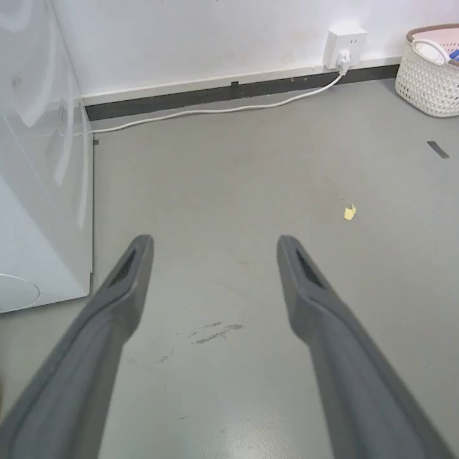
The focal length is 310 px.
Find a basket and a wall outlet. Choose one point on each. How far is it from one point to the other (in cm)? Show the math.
Basket: at (452, 88), depth ≈ 73.7 cm
Wall outlet: at (348, 36), depth ≈ 79.3 cm
Gap in the image plane ≈ 28.1 cm
Depth gap = 79.3 − 73.7 = 5.6 cm
Distance = √(gap in the image plane² + depth gap²) = √(28.1² + 5.6²) = 28.7 cm
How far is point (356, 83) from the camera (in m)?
0.936
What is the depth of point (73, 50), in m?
0.712
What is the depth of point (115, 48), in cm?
72.4
